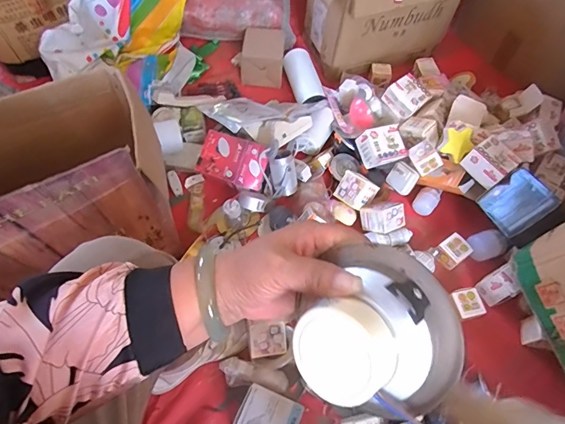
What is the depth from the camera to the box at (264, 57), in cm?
109.1
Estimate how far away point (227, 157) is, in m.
0.902
